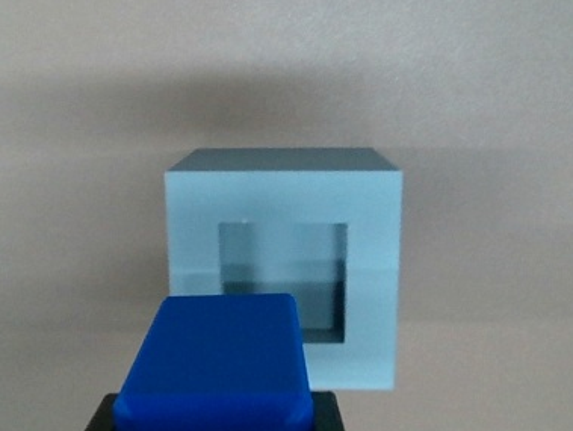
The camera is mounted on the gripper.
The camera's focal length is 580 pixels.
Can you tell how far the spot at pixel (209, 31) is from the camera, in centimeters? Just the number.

28.7

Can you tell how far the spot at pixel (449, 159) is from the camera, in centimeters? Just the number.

30.1

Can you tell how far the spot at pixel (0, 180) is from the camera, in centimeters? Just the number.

30.4

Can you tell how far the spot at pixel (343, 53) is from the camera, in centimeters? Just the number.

29.0

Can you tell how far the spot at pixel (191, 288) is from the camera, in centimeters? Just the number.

23.5

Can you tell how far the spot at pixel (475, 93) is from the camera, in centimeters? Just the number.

29.4

